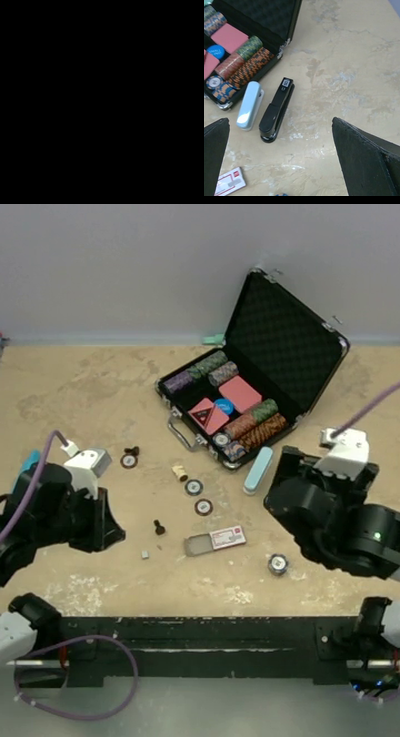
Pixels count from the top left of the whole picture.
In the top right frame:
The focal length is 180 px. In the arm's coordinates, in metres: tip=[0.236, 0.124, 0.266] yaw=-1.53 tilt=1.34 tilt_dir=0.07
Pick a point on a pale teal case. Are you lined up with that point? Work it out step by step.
Pale teal case: pixel (250, 104)
Where the gripper would land if it went straight down: (294, 173)
Gap right in the image ≈ -0.086 m
Gap up in the image ≈ 0.129 m
Image right, in the arm's axes = (cos(yaw), sin(yaw)) = (cos(-1.53), sin(-1.53)) = (0.041, -0.999)
Image up, in the arm's axes = (-sin(yaw), cos(yaw)) = (0.999, 0.041)
Move = gap right × image right + gap up × image up = -0.086 × (0.041, -0.999) + 0.129 × (0.999, 0.041) = (0.125, 0.091) m
Target = tip + move = (0.236, 0.124) + (0.125, 0.091) = (0.361, 0.215) m
Length of the move = √(0.125² + 0.091²) = 0.155 m
Lined up (within 0.02 m)? 0.155 ≥ 0.02, so no
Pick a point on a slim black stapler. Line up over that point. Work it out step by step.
Slim black stapler: pixel (276, 109)
Where the gripper would land if it went straight down: (294, 173)
Gap right in the image ≈ -0.028 m
Gap up in the image ≈ 0.112 m
Image right, in the arm's axes = (cos(yaw), sin(yaw)) = (cos(-1.53), sin(-1.53)) = (0.041, -0.999)
Image up, in the arm's axes = (-sin(yaw), cos(yaw)) = (0.999, 0.041)
Move = gap right × image right + gap up × image up = -0.028 × (0.041, -0.999) + 0.112 × (0.999, 0.041) = (0.111, 0.033) m
Target = tip + move = (0.236, 0.124) + (0.111, 0.033) = (0.347, 0.157) m
Length of the move = √(0.111² + 0.033²) = 0.116 m
Lined up already (within 0.02 m)? 0.116 ≥ 0.02, so no
